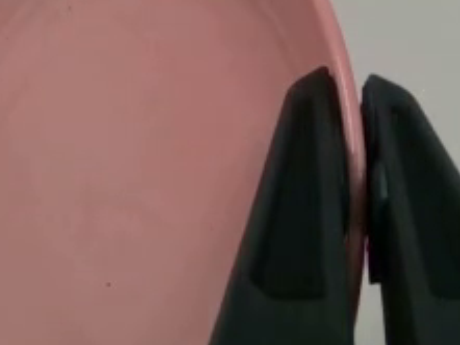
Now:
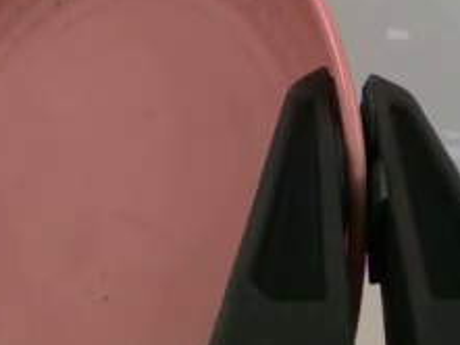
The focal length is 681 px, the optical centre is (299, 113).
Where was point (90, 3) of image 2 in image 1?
moved
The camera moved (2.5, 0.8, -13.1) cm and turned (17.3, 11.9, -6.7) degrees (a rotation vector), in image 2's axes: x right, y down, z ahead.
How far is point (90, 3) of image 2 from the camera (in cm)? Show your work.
Same point in image 1: it moved, so can't triangulate
Depth ≈ 17.6 cm
